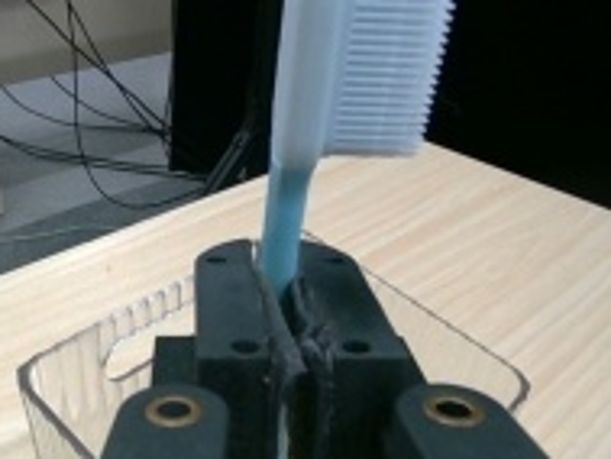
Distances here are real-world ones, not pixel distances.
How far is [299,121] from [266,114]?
131.1 cm

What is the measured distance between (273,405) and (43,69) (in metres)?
1.478

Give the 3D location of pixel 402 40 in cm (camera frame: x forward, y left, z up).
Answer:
(8.6, -1.1, 2.2)

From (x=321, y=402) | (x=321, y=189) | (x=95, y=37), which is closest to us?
(x=321, y=402)

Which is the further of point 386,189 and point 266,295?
point 386,189

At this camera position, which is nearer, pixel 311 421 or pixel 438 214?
pixel 311 421

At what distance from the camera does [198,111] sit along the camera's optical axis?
1.436 meters

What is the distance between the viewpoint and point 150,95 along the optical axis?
1786mm

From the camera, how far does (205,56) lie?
1.375 m

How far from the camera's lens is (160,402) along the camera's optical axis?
0.070 m

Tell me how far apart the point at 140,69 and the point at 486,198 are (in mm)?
1437

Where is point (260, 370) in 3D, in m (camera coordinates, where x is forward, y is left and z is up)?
(0.078, 0.005, -0.016)

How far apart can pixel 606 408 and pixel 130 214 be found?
133.0 centimetres

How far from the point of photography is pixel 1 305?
355 mm

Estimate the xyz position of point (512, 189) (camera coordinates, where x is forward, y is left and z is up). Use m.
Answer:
(0.541, -0.150, 0.029)

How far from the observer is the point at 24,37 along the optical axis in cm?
134.4

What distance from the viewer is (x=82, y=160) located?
173.1cm

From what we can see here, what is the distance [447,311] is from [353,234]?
89 mm

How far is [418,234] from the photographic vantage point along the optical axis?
0.471 metres

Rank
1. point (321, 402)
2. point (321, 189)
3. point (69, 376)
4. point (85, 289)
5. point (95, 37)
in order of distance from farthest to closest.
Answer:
point (95, 37) > point (321, 189) > point (85, 289) > point (69, 376) > point (321, 402)

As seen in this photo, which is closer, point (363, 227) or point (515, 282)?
point (515, 282)

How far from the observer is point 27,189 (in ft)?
5.241
